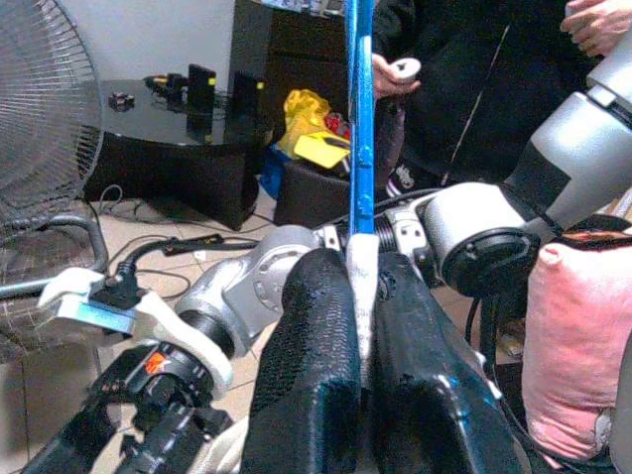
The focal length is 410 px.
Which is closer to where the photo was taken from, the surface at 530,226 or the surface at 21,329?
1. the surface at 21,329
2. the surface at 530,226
2
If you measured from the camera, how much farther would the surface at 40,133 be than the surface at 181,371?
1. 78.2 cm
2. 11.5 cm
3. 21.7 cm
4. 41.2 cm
4
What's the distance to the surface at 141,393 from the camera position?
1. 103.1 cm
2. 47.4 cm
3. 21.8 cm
3
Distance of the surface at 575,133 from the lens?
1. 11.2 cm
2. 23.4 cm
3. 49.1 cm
2
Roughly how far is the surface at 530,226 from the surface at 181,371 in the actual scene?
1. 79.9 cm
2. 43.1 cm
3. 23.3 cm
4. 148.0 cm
3
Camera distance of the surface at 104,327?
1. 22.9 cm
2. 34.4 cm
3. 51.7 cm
1
